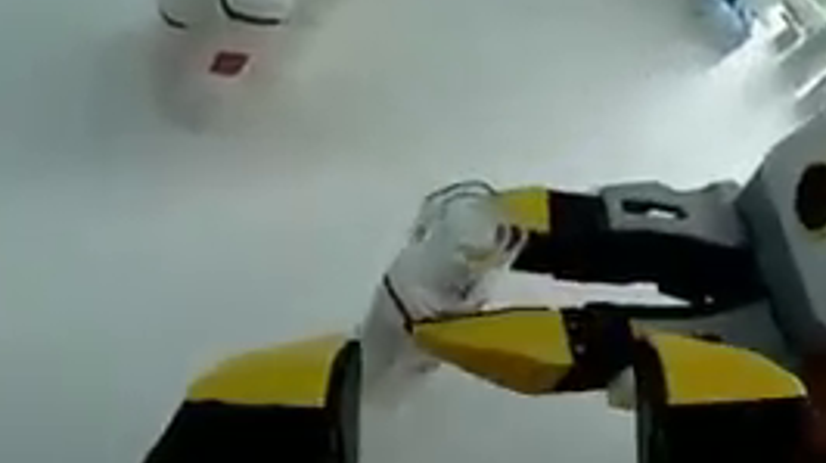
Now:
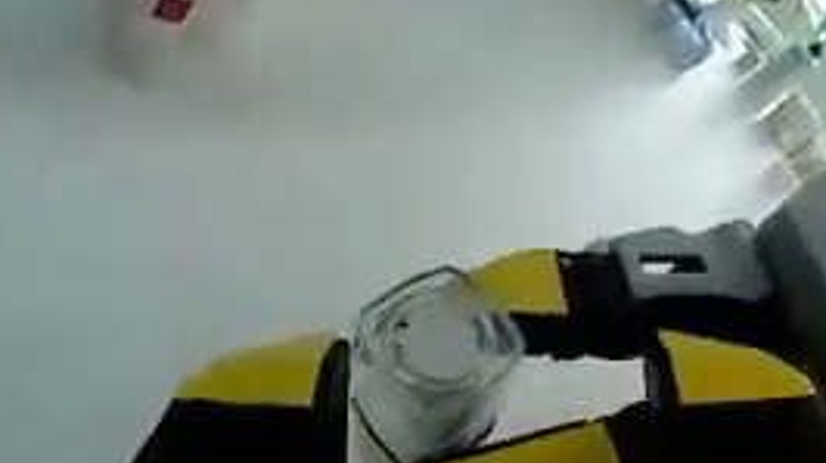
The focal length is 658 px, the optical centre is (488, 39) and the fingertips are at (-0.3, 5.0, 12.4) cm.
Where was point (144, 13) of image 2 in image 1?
[200, 70]
